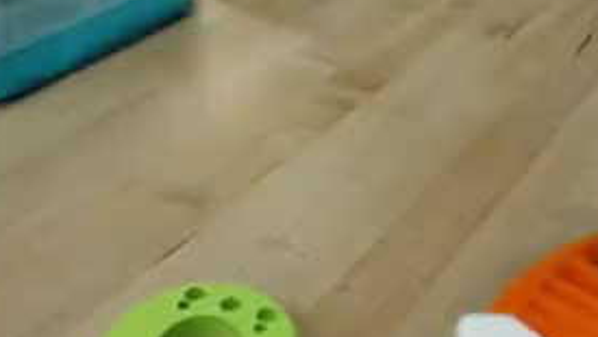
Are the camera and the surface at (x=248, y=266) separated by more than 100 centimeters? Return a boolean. False
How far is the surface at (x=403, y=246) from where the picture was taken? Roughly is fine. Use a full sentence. The surface at (x=403, y=246) lies at roughly 45 centimeters from the camera.
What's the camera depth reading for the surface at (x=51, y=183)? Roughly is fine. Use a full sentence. From the lens, the surface at (x=51, y=183) is about 51 centimeters away.
